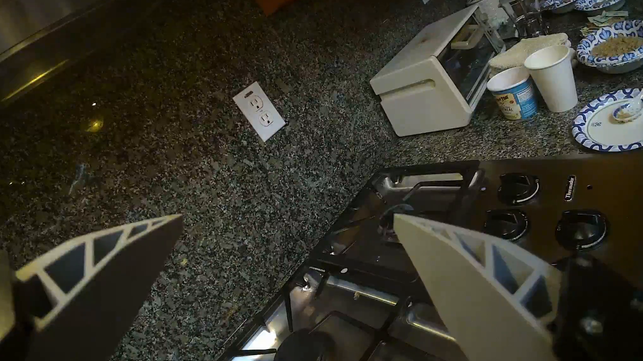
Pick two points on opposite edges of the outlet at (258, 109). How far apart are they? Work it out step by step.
True span ≈ 11.2 cm
Opposite edges: (244, 89), (274, 132)
Span in the image = √((274 - 244)² + (132 - 89)²) = 52 px
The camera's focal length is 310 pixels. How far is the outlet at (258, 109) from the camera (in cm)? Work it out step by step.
Distance = focal length · true span / span in the image = 310 · 11.2 / 52 = 66.8 cm
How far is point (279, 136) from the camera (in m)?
0.67
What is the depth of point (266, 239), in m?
0.62
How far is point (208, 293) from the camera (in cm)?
54.5
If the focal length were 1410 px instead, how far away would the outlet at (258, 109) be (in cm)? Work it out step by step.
Distance = focal length · true span / span in the image = 1410 · 11.2 / 52 = 303.7 cm
